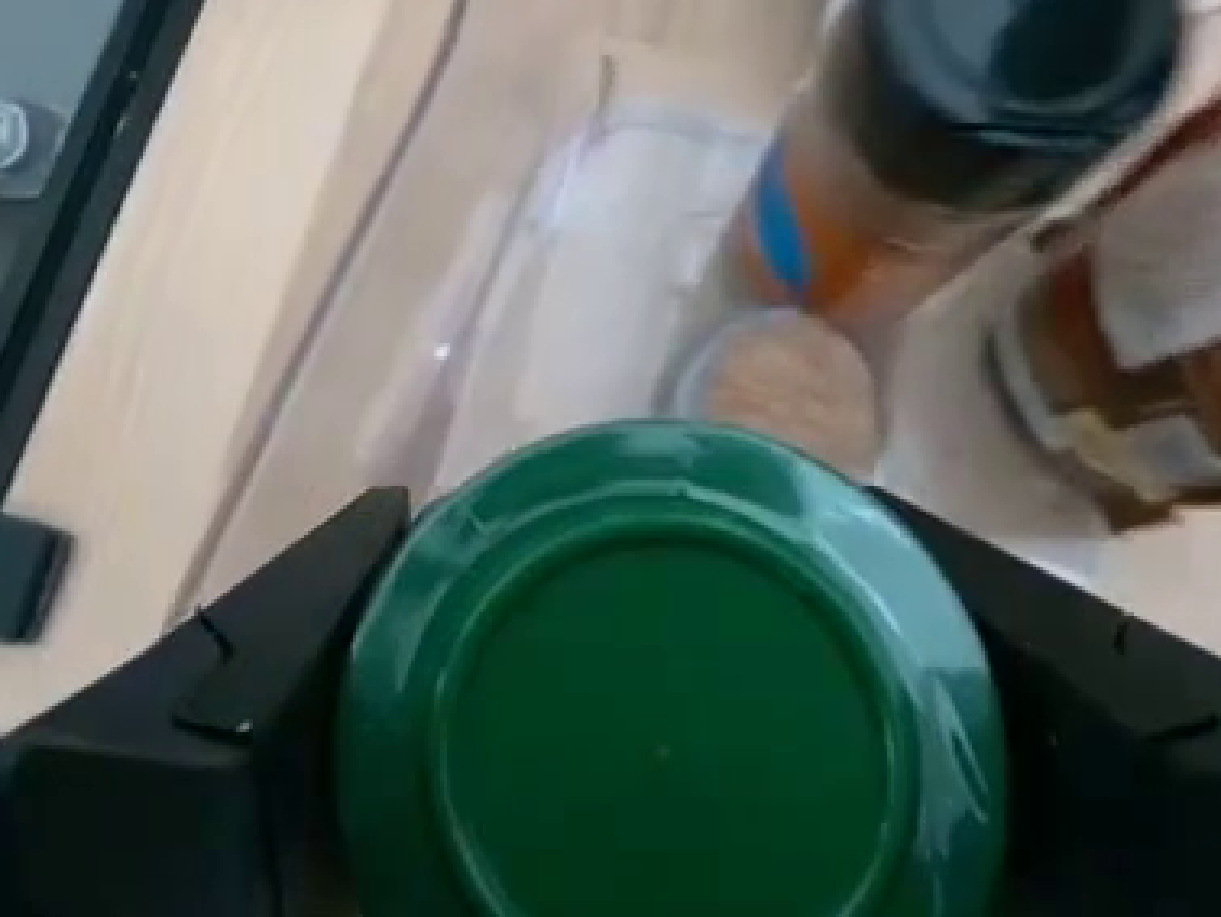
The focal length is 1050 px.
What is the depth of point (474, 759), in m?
0.068
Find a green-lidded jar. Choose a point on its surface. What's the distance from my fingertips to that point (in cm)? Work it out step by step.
Where the fingertips would meet: at (619, 529), depth ≈ 10.9 cm
Green-lidded jar: at (675, 717), depth ≈ 6.8 cm
Ahead = object depth - fingertip depth = 6.8 - 10.9 = -4.1 cm
Right of the fingertips ≈ 0.0 cm
Down from the fingertips ≈ 0.6 cm
Distance = sqrt(ahead^2 + right^2 + down^2) = sqrt((-4.1)^2 + 0.0^2 + 0.6^2) = 4.1 cm
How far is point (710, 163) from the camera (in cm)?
25.3
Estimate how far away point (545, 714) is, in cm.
6.9
